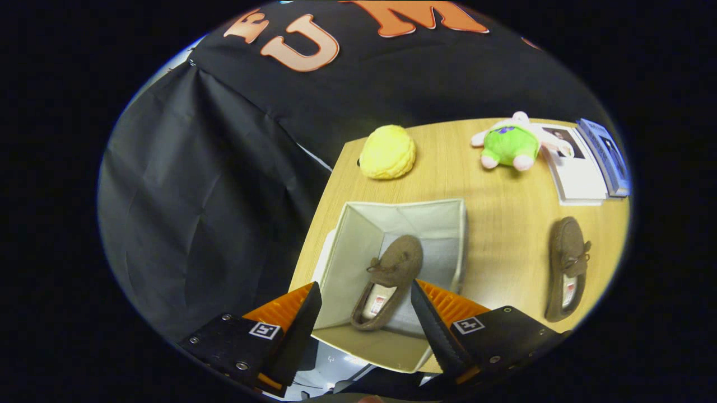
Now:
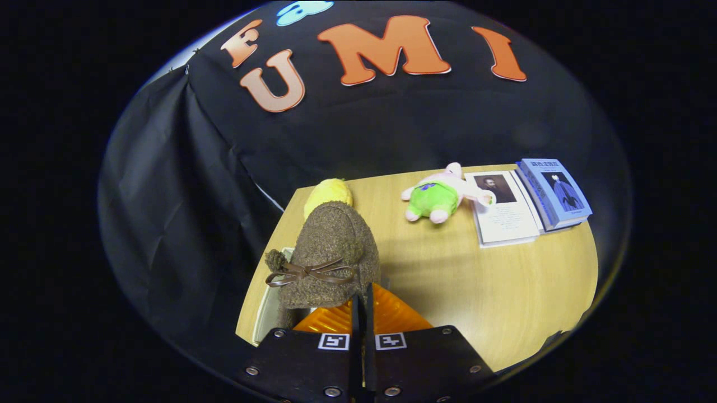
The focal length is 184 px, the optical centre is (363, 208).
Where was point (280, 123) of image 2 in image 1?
[316, 81]
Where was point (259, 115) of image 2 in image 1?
[290, 78]
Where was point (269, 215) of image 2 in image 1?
[316, 174]
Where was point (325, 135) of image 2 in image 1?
[371, 83]
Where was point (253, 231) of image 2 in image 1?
[301, 193]
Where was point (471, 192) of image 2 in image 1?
[550, 140]
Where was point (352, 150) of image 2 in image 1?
[404, 97]
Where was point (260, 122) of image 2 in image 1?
[292, 85]
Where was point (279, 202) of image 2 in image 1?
[325, 161]
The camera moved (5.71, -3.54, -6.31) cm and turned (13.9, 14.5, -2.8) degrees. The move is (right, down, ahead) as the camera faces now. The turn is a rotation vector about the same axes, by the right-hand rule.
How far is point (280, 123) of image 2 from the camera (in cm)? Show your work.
Same point in image 1: (316, 81)
Lens distortion: too large to triangulate
Depth ≈ 62.2 cm
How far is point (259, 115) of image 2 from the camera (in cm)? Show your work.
Same point in image 1: (290, 78)
Lens distortion: too large to triangulate
Depth ≈ 59.2 cm
